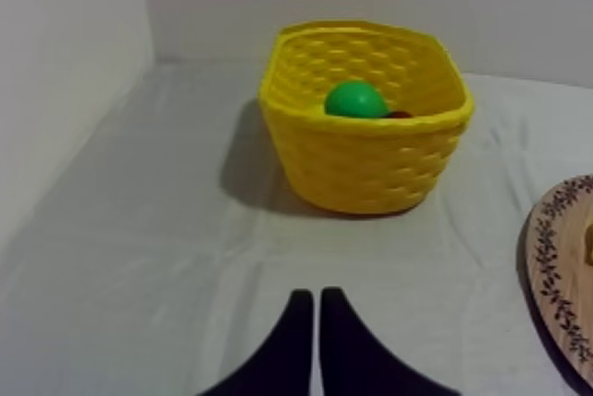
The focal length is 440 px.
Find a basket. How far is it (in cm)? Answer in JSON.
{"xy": [363, 163], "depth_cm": 33.2}
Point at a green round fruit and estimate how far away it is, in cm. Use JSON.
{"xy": [355, 100], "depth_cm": 43.2}
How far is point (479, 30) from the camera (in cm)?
59.7
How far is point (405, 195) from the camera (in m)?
0.36
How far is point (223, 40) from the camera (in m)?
0.67
